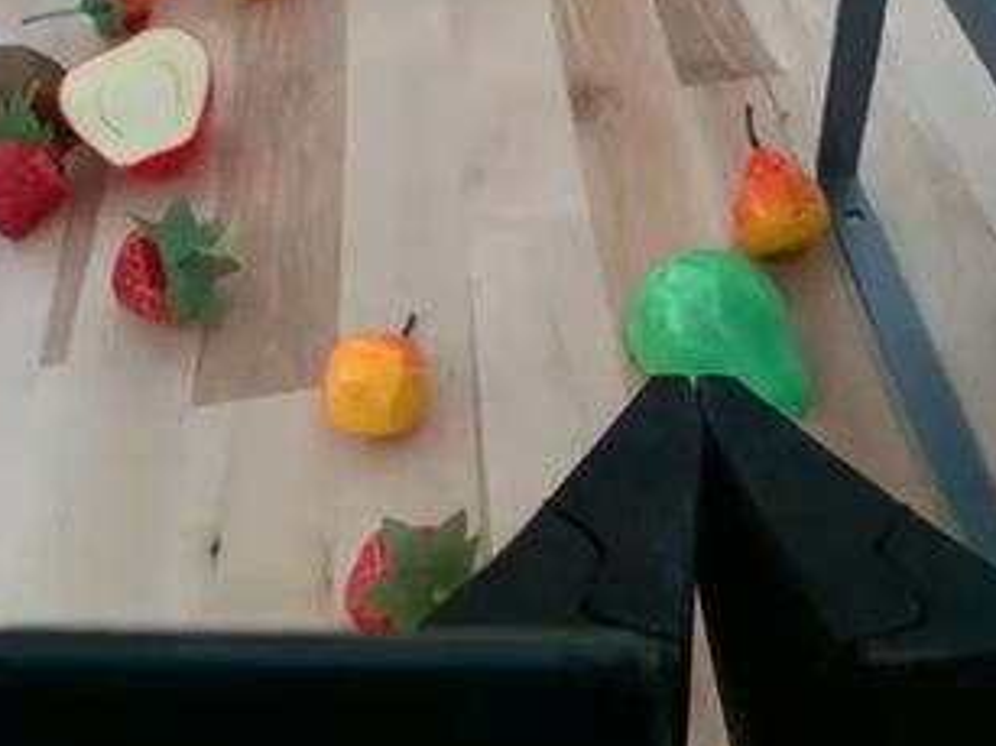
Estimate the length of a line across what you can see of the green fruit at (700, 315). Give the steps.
Real span ≈ 5.0 cm
Opposite edges: (636, 296), (794, 344)
Span in pixels = √((794 - 636)² + (344 - 296)²) = 165 px
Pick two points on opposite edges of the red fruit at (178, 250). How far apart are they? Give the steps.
Real span ≈ 3.9 cm
Opposite edges: (160, 323), (189, 207)
Span in pixels = √((189 - 160)² + (323 - 207)²) = 120 px
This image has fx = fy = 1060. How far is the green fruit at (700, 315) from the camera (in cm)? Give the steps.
Depth = focal length × real span / span in pixels = 1060 × 5.0 / 165 = 32.1 cm
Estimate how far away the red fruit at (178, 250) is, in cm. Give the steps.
Depth = focal length × real span / span in pixels = 1060 × 3.9 / 120 = 34.5 cm
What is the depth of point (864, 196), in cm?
36.4
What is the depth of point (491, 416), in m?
0.318
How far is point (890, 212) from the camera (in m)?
0.363
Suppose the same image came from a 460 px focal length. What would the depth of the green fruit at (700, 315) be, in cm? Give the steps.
Depth = focal length × real span / span in pixels = 460 × 5.0 / 165 = 13.9 cm
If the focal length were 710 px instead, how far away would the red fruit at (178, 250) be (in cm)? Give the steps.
Depth = focal length × real span / span in pixels = 710 × 3.9 / 120 = 23.1 cm
